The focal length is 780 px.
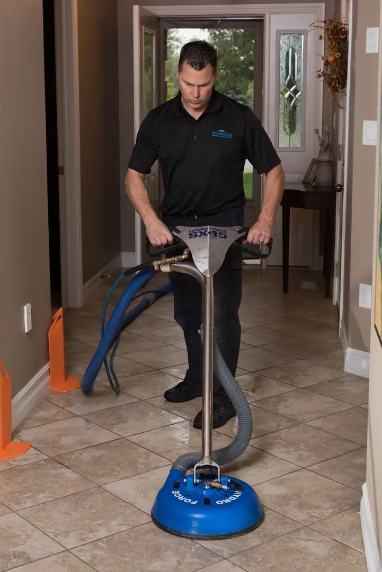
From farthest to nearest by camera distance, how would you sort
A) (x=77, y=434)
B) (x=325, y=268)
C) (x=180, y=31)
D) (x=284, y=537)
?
(x=180, y=31) > (x=325, y=268) > (x=77, y=434) > (x=284, y=537)

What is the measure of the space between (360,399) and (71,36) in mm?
3094

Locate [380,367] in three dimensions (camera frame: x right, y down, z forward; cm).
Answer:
(50, 21, 204)

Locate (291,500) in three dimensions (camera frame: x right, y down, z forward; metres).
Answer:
(0.33, 0.71, 2.57)

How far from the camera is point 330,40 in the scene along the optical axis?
4.99 meters

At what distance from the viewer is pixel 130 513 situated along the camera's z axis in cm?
247

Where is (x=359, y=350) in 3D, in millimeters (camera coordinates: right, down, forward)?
(850, 325, 3922)

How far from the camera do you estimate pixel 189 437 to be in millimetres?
3113

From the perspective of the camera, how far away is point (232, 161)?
3.18 m

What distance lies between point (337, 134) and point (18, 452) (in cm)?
395

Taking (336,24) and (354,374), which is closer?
(354,374)

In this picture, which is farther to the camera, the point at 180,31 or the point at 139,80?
the point at 180,31

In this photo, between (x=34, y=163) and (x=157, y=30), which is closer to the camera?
(x=34, y=163)

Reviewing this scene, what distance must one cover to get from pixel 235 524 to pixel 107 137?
4582mm

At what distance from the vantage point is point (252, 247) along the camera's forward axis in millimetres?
7398

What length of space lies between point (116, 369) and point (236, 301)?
101cm

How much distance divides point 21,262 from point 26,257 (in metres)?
0.07

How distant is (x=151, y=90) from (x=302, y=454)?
14.0 feet

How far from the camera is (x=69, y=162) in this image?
5289 mm

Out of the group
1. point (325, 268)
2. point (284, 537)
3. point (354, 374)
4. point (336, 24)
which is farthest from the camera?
point (325, 268)

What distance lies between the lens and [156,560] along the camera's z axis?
219 cm

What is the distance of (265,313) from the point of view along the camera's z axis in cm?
525

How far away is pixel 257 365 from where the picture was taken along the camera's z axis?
4.11m
